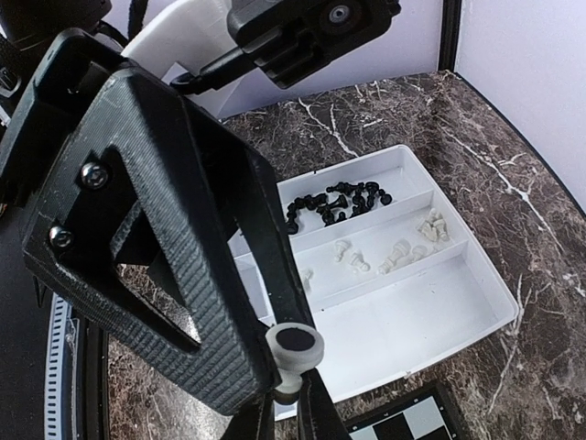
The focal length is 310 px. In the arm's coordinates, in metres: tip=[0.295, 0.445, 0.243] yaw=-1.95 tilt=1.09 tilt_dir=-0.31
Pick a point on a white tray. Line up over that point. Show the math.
White tray: at (387, 325)
Where the gripper would land: (285, 380)
Error right in the picture: about 0.075 m
Error up in the picture: about 0.081 m
Picture right, in the arm's axes = (cos(yaw), sin(yaw)) = (cos(-1.95), sin(-1.95)) = (-0.370, -0.929)
Picture up, in the arm's axes = (-sin(yaw), cos(yaw)) = (0.929, -0.370)
Move = error right * picture right + error up * picture up = 0.075 * (-0.370, -0.929) + 0.081 * (0.929, -0.370) = (0.047, -0.100) m
Goal = tip + move = (0.295, 0.445) + (0.047, -0.100) = (0.342, 0.345) m
Length of the move = sqrt(0.047^2 + (-0.100)^2) = 0.110 m
Already lined up (within 0.02 m)? 0.110 >= 0.02, so no
